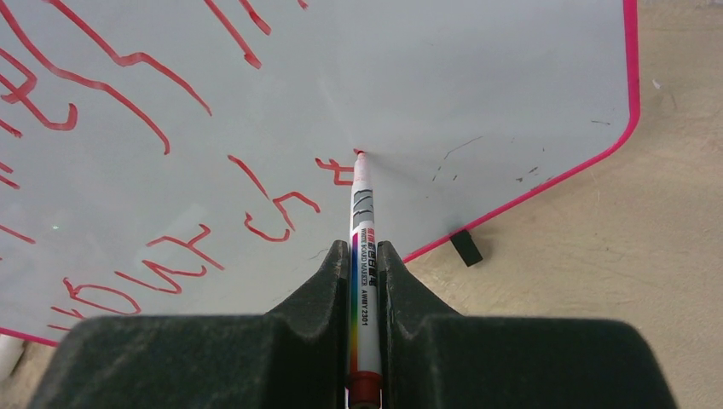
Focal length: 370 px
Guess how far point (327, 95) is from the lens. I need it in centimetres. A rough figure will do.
Point (327, 95) sits about 17 centimetres away.
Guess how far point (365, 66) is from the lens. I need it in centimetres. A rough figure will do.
Point (365, 66) sits about 16 centimetres away.
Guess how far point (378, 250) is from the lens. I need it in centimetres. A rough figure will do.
Point (378, 250) sits about 14 centimetres away.
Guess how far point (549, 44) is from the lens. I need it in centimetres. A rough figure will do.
Point (549, 44) sits about 16 centimetres away.
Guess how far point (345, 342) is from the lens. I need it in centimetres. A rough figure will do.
Point (345, 342) sits about 10 centimetres away.
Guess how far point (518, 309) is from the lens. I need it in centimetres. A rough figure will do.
Point (518, 309) sits about 26 centimetres away.
